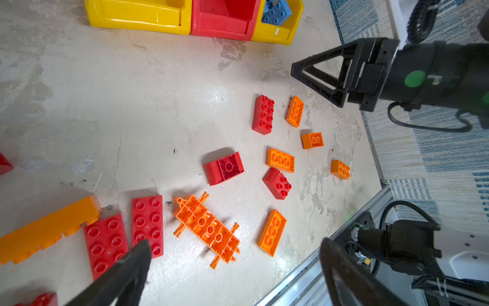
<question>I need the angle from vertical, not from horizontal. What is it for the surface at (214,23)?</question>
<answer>~39°</answer>
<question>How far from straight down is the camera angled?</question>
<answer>~35°</answer>
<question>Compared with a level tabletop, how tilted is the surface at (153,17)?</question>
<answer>~43°</answer>
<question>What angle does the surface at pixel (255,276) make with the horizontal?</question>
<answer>~0°</answer>
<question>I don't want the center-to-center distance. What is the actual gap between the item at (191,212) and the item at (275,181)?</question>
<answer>~93 mm</answer>
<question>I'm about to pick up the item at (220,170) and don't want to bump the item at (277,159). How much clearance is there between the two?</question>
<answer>~65 mm</answer>
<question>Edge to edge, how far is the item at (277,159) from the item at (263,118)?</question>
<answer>~27 mm</answer>
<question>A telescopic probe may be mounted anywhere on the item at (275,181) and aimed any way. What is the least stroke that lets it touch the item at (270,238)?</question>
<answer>~21 mm</answer>
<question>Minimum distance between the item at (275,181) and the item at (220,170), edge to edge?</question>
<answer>~58 mm</answer>
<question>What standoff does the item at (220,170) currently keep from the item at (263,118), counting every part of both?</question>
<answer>~67 mm</answer>
